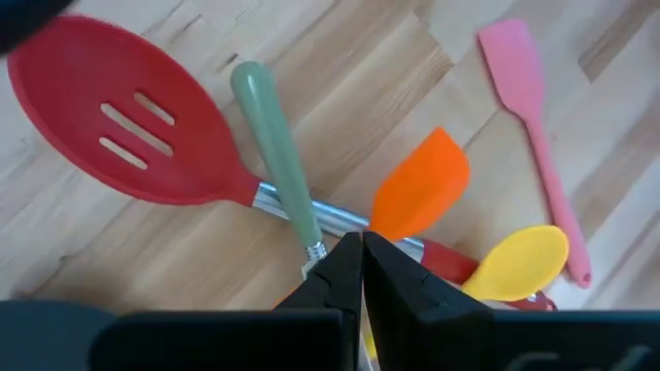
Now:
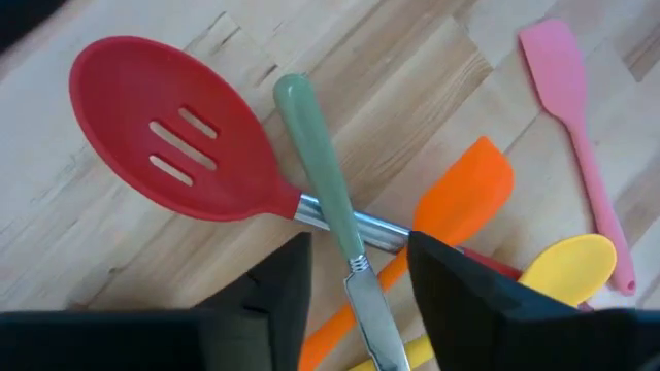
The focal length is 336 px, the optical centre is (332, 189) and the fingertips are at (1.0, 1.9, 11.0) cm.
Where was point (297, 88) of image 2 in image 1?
[256, 76]
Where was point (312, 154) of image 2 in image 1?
[270, 142]
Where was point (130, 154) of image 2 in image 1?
[78, 135]
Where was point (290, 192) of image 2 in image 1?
[249, 180]
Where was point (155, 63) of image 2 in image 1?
[107, 44]
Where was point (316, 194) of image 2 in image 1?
[274, 182]
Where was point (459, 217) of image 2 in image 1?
[414, 209]
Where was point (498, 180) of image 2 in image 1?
[454, 172]
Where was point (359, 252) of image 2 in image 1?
[316, 240]
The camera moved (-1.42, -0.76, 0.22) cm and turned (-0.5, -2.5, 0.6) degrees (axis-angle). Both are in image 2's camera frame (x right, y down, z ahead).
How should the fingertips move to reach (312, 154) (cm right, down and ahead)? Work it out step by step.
Match in image 1: (270, 142)
Lens distortion: small
With the camera's turn undone = (270, 142) rotated by (0.5, 2.5, -0.6) degrees = (284, 140)
Parallax in x = 284 − 312 = -28 px
Pixels from centre = 284 − 332 = -48 px
Depth = (focal length × move right − pixels from centre × move ahead) ÷ parallax = (336 × (-1.42) − (-48) × 0.22) ÷ (-28) = (-477.12 − (-10.56)) ÷ (-28) = -466.56 ÷ (-28) = 16.7 cm
Right of the camera = (x − centre x) × depth ÷ focal length = (312 − 332) × 16.7 ÷ 336 = -1.0 cm
Down from the camera = (y − centre y) × depth ÷ focal length = (154 − 189) × 16.7 ÷ 336 = -1.7 cm
Offset = (right, down, depth) − fingertips = (-1.0, -1.7, 16.7) − (1.0, 1.9, 11.0) = (-2.0, -3.6, 5.7) cm
Is that point where the fingertips would close? no
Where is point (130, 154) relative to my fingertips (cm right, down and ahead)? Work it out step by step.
Match in image 1: (78, 135)
Lens distortion: small
With the camera's turn undone = (78, 135) rotated by (0.5, 2.5, -0.6) degrees = (99, 136)
Parallax in x = 99 − 130 = -31 px
Pixels from centre = 99 − 332 = -233 px
Depth = (focal length × move right − pixels from centre × move ahead) ÷ parallax = (336 × (-1.42) − (-233) × 0.22) ÷ (-31) = (-477.12 − (-51.26)) ÷ (-31) = -425.86 ÷ (-31) = 13.7 cm
Right of the camera = (x − centre x) × depth ÷ focal length = (130 − 332) × 13.7 ÷ 336 = -8.2 cm
Down from the camera = (y − centre y) × depth ÷ focal length = (154 − 189) × 13.7 ÷ 336 = -1.4 cm
Offset = (right, down, depth) − fingertips = (-8.2, -1.4, 13.7) − (1.0, 1.9, 11.0) = (-9.2, -3.3, 2.7) cm
Is that point where the fingertips would close? no
